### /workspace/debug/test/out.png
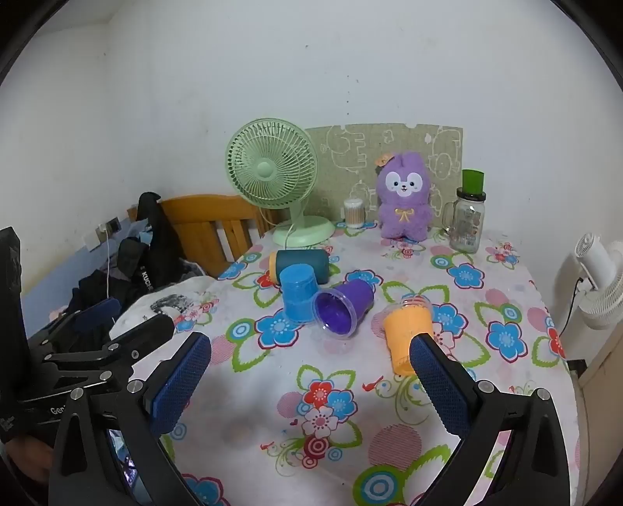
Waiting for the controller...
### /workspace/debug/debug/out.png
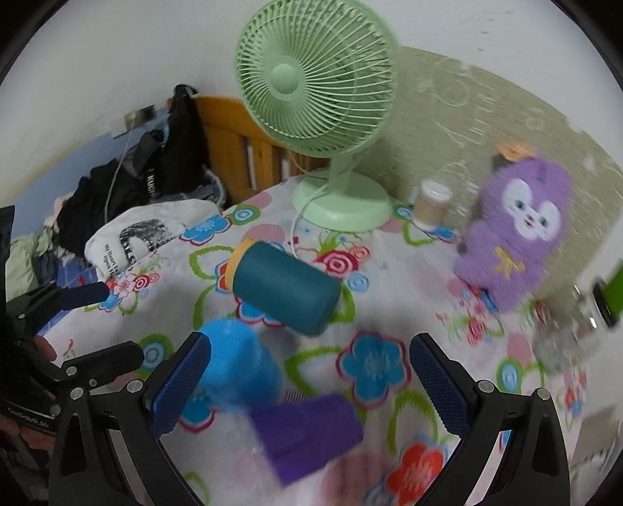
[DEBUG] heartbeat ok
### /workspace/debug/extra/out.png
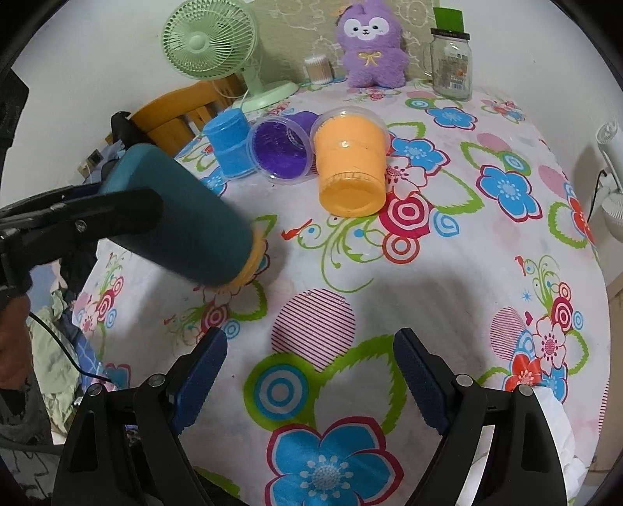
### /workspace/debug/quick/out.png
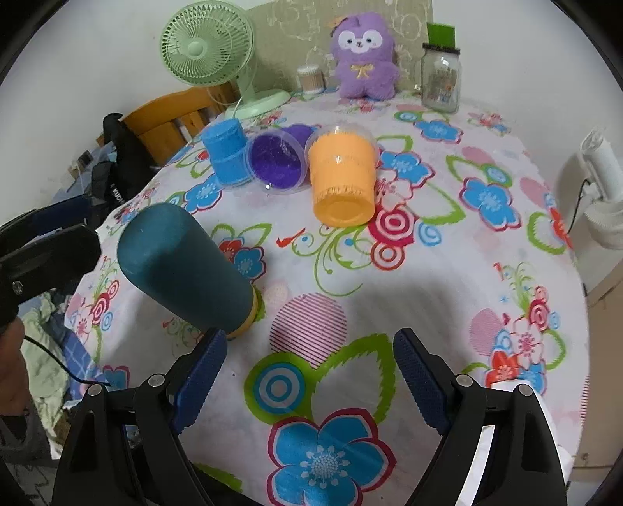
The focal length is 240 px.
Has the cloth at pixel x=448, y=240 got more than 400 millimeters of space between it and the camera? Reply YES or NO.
NO
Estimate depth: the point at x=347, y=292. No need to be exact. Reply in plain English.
From the viewpoint of this photo, the point at x=347, y=292 is 187 millimeters away.
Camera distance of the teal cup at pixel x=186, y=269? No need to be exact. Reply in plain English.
From the look of it, the teal cup at pixel x=186, y=269 is 117 millimeters from the camera.
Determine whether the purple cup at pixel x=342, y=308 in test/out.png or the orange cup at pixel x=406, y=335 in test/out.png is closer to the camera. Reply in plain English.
The purple cup at pixel x=342, y=308 in test/out.png and the orange cup at pixel x=406, y=335 in test/out.png differ in depth, and the closer of them is the orange cup.
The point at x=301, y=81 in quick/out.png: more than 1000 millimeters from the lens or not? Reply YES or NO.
NO
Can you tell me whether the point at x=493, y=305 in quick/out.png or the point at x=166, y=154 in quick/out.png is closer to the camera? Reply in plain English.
Of the point at x=493, y=305 in quick/out.png and the point at x=166, y=154 in quick/out.png, the camera is closer to the point at x=493, y=305 in quick/out.png.
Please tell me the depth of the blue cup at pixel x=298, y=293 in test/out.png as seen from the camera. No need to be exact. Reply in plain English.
The blue cup at pixel x=298, y=293 in test/out.png sits 349 millimeters from the camera.
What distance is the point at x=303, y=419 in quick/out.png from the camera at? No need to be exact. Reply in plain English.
The scene depth at the point at x=303, y=419 in quick/out.png is 140 millimeters.
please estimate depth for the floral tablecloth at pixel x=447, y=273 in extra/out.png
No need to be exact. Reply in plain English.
The floral tablecloth at pixel x=447, y=273 in extra/out.png has a depth from the camera of 155 millimeters.
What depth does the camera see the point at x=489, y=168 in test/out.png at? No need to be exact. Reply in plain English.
The scene depth at the point at x=489, y=168 in test/out.png is 464 millimeters.
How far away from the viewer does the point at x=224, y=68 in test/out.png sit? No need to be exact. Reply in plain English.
Relative to the camera, the point at x=224, y=68 in test/out.png sits at a depth of 542 millimeters.
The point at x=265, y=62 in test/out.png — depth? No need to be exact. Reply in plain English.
The estimated depth of the point at x=265, y=62 in test/out.png from the camera is 505 millimeters.
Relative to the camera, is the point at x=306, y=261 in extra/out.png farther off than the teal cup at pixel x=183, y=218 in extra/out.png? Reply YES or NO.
YES
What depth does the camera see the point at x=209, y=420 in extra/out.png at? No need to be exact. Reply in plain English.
The point at x=209, y=420 in extra/out.png sits 140 millimeters from the camera.
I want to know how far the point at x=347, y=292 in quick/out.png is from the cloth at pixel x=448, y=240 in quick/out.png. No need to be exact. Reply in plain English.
Going straight from the point at x=347, y=292 in quick/out.png to the cloth at pixel x=448, y=240 in quick/out.png covers 106 millimeters.
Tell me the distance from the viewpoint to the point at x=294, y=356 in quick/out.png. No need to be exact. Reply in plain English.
The distance between the camera and the point at x=294, y=356 in quick/out.png comes out to 167 millimeters.
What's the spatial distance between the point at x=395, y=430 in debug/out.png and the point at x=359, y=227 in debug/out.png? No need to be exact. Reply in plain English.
The 3D distance between the point at x=395, y=430 in debug/out.png and the point at x=359, y=227 in debug/out.png comes to 275 millimeters.
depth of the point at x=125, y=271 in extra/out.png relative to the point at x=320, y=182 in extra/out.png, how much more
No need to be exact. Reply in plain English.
The distance from the camera to the point at x=125, y=271 in extra/out.png exceeds that to the point at x=320, y=182 in extra/out.png by 88 millimeters.
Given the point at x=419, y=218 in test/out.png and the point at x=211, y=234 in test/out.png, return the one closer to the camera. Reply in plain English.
Comparing the point at x=419, y=218 in test/out.png and the point at x=211, y=234 in test/out.png, the smaller distance from the camera belongs to the point at x=419, y=218 in test/out.png.
